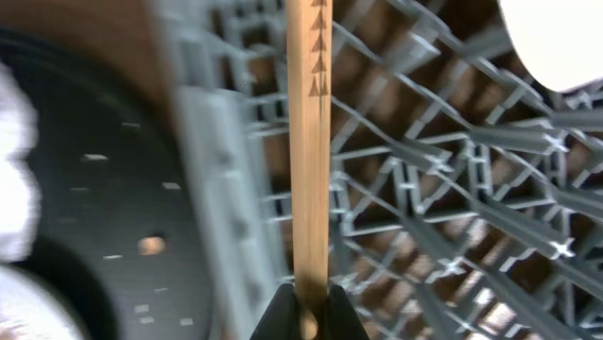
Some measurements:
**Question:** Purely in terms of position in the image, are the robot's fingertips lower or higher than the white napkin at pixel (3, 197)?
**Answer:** lower

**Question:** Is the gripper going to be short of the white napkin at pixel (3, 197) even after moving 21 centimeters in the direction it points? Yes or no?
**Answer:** no

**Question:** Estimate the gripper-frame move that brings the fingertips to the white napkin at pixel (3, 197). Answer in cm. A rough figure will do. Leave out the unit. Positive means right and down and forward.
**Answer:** (-23, 5, 16)

